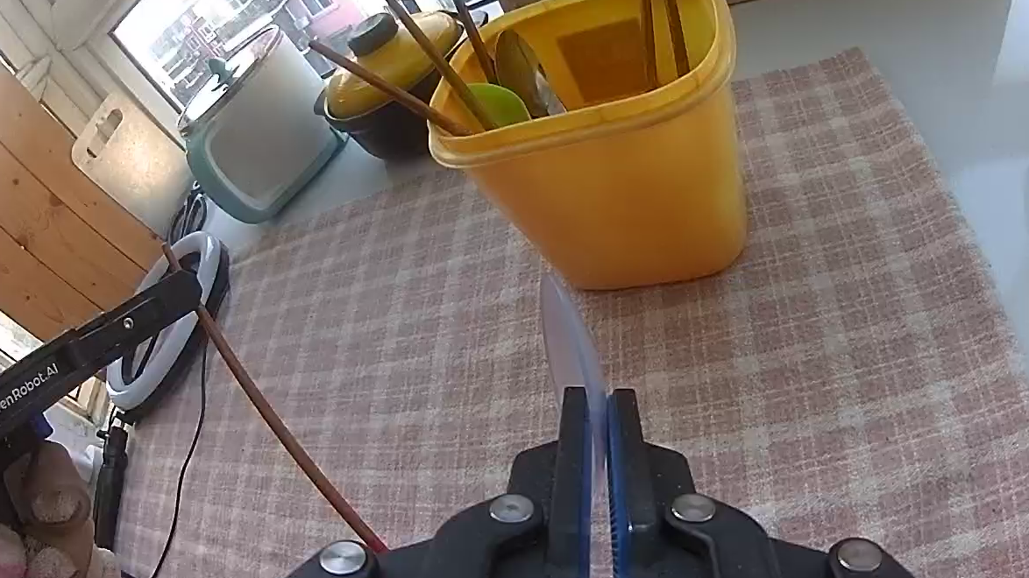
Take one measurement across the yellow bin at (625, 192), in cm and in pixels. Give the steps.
Real size ≈ 13.7 cm
Edge pixels: (430, 148), (734, 123)
Apparent size = √((734 − 430)² + (148 − 123)²) = 305 px
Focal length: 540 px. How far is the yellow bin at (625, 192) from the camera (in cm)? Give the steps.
Depth = focal length × real size ÷ apparent size = 540 × 13.7 ÷ 305 = 24.3 cm
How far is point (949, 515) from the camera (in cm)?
18.7
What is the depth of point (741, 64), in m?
0.411
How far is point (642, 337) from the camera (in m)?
0.304
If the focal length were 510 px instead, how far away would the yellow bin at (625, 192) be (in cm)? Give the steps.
Depth = focal length × real size ÷ apparent size = 510 × 13.7 ÷ 305 = 22.9 cm
